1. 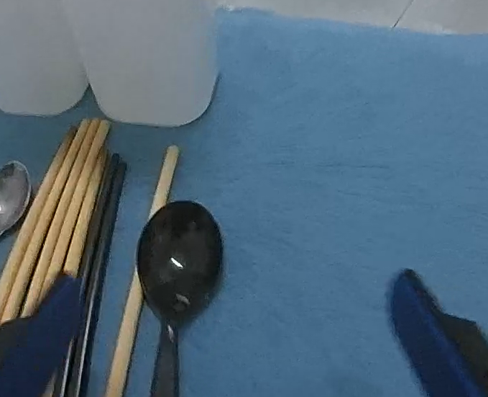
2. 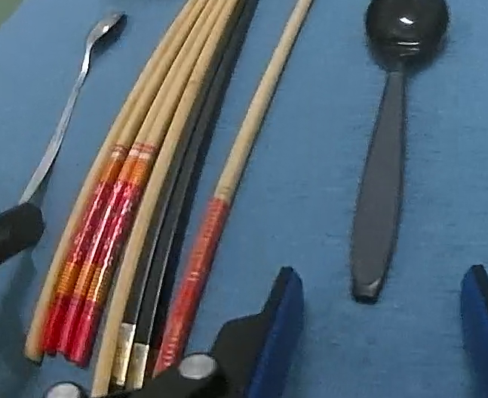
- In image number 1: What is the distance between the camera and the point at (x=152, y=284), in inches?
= 6.2
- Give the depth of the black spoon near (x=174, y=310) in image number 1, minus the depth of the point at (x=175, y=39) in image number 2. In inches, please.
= -2.7
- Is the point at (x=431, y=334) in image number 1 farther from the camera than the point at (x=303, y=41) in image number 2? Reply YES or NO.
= NO.
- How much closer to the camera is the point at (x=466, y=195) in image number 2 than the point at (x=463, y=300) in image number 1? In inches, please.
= 1.3
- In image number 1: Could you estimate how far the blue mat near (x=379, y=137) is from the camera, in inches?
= 8.7
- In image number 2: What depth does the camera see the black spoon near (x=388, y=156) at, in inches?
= 5.7
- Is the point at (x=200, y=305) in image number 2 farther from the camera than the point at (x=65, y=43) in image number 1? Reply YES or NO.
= NO.
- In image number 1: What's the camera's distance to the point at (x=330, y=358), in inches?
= 6.1
